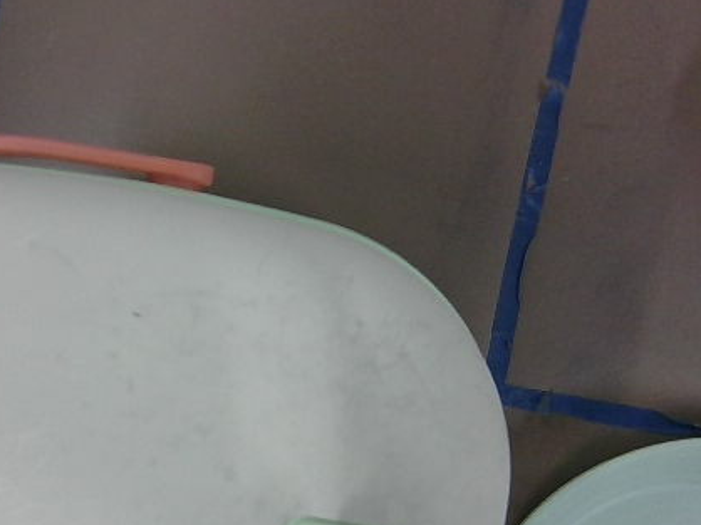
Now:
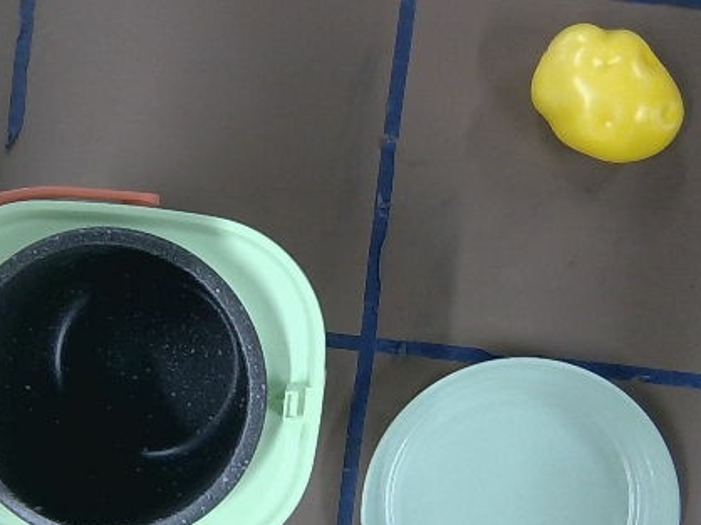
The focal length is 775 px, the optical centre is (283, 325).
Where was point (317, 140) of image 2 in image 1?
[444, 81]
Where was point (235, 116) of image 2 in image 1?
[320, 37]
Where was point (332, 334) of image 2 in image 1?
hidden
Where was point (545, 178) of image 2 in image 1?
out of view
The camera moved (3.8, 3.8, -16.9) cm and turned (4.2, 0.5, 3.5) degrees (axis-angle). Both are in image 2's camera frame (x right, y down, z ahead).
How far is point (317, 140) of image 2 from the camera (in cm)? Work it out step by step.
Same point in image 1: (444, 81)
Lens distortion: small
Without the rotation = (444, 81) rotated by (-4.2, -0.5, -3.5) degrees = (421, 134)
Disparity in x = 421 - 317 = 104 px
Pixels from centre = 421 - 283 = 138 px
Depth = (focal length × move right - pixels from centre × move ahead) / disparity = (775 × 3.8 - 138 × (-16.9)) / 104 = (2945 - (-2332.2)) / 104 = 5277.2 / 104 = 50.7 cm
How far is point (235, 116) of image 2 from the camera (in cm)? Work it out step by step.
Same point in image 1: (320, 37)
Lens distortion: small
Without the rotation = (320, 37) rotated by (-4.2, -0.5, -3.5) degrees = (297, 99)
Disparity in x = 297 - 235 = 62 px
Pixels from centre = 297 - 283 = 14 px
Depth = (focal length × move right - pixels from centre × move ahead) / disparity = (775 × 3.8 - 14 × (-16.9)) / 62 = (2945 - (-236.6)) / 62 = 3181.6 / 62 = 51.3 cm
